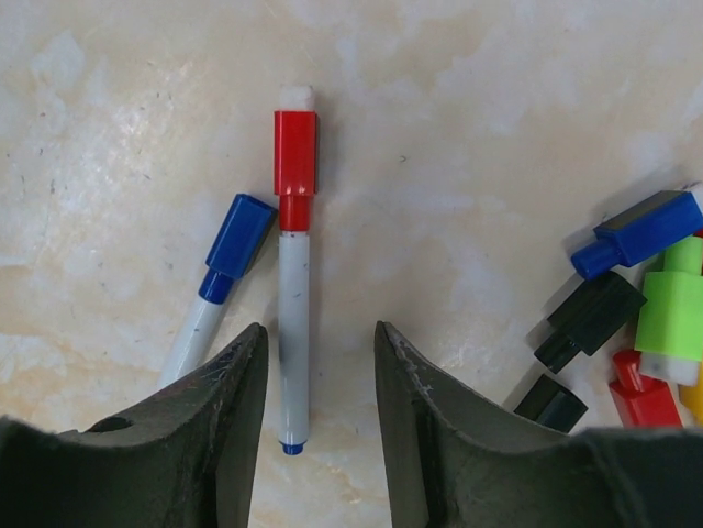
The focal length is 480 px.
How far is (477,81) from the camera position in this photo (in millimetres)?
139

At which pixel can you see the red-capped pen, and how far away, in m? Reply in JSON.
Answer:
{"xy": [294, 319], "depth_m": 0.145}

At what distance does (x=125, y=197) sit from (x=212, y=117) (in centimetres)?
3.8

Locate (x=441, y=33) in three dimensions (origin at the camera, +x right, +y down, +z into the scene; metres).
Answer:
(0.025, -0.066, 0.137)

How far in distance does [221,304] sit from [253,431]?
1.76 inches

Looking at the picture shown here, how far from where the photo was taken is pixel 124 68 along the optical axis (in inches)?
5.52

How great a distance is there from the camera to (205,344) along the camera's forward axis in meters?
0.150

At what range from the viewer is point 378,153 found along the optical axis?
5.63 inches

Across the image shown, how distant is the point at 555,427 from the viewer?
144 mm

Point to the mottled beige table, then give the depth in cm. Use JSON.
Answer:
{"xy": [32, 133], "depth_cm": 14.4}

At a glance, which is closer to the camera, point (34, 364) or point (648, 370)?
point (648, 370)

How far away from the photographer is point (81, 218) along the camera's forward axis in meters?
0.148

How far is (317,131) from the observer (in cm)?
13.5

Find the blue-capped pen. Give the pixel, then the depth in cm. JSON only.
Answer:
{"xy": [202, 319], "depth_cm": 14.4}

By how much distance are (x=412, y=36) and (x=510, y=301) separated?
3.32 inches

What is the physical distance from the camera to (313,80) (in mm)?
140

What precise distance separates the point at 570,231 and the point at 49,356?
17.4 centimetres

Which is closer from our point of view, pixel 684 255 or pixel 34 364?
pixel 684 255

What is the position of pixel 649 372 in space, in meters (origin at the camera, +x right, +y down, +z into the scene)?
(0.084, 0.031, 0.136)
